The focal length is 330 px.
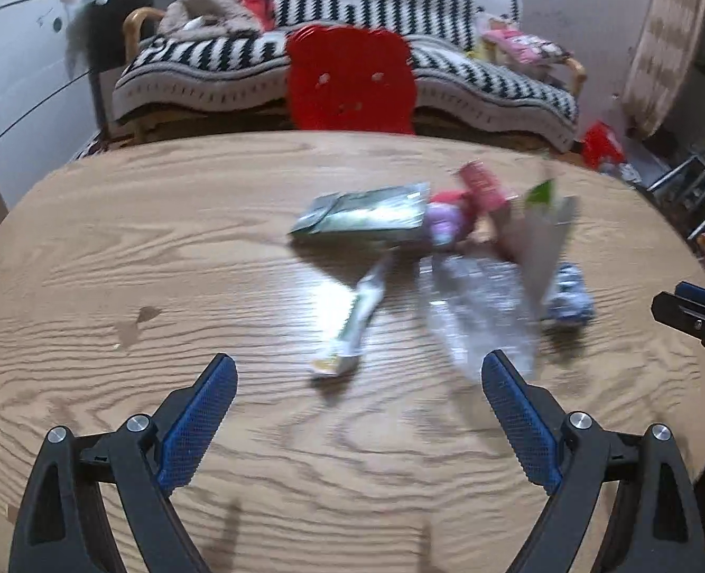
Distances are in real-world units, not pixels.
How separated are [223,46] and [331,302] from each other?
3.084 ft

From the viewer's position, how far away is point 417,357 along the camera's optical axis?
20.9 cm

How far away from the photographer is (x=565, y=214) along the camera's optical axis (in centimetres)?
16.6

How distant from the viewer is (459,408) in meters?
0.187

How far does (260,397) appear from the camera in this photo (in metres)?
0.178

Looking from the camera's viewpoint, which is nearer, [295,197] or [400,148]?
[295,197]

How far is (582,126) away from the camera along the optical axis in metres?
1.699

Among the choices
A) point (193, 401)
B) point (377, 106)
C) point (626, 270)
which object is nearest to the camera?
point (193, 401)

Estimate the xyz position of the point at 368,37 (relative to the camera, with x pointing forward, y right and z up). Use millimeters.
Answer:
(565, 34, 549)

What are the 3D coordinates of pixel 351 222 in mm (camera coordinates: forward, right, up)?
(242, -1, 48)

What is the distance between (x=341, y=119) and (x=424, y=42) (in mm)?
826

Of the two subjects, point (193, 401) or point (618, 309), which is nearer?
point (193, 401)

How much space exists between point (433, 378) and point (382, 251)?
11.3cm

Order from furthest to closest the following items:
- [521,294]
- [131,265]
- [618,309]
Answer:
[618,309] > [131,265] > [521,294]

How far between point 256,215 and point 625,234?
520 mm

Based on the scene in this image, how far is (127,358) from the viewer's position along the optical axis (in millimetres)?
175

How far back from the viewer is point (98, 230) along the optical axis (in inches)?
9.55

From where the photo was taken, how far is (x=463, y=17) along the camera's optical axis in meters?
1.043

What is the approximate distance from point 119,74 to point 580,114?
2.792m

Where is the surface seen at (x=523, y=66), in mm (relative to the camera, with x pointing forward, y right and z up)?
(939, 687, 863)

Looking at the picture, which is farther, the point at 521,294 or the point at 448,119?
the point at 448,119

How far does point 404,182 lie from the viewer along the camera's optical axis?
13.53 inches

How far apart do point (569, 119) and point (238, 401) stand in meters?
1.361
